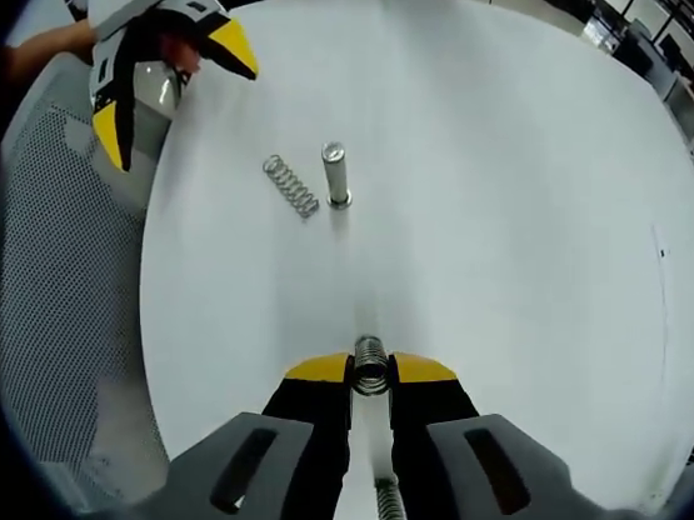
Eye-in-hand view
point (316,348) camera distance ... 6.2 inches
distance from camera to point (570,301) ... 6.0 inches
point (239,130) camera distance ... 7.7 inches
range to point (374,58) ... 8.3 inches
